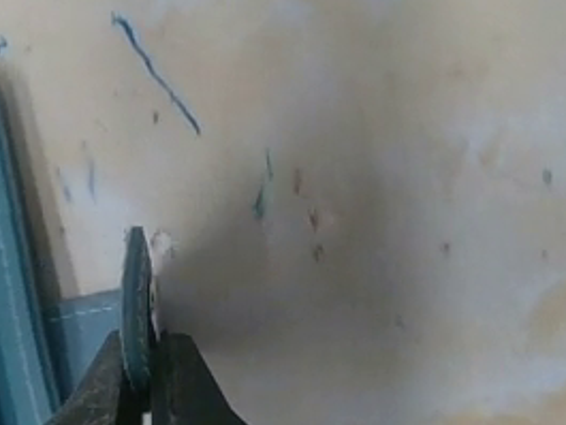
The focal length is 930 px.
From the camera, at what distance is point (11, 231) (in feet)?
0.503

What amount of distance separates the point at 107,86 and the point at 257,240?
0.036 meters

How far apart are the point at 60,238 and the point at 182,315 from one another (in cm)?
2.5

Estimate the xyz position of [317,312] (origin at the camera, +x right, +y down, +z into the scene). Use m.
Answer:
(0.005, 0.016, 0.149)

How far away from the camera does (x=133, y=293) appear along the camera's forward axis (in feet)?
0.474

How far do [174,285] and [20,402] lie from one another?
0.112 ft

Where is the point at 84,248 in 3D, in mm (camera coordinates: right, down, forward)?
(-35, 6, 156)

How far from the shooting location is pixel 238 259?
15.1 cm

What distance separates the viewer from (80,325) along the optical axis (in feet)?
0.513

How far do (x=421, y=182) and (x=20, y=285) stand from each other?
0.224 ft

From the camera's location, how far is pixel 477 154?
142 millimetres

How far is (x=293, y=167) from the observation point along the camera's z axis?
14.8cm

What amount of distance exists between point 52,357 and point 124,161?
3.7 cm

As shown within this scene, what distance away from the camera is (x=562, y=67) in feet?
0.455

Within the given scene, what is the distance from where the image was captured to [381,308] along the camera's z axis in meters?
0.147

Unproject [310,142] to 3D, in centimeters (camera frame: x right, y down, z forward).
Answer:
(0.4, -1.1, 14.7)

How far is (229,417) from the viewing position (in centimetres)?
10.5

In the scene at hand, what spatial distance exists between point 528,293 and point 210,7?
66 millimetres
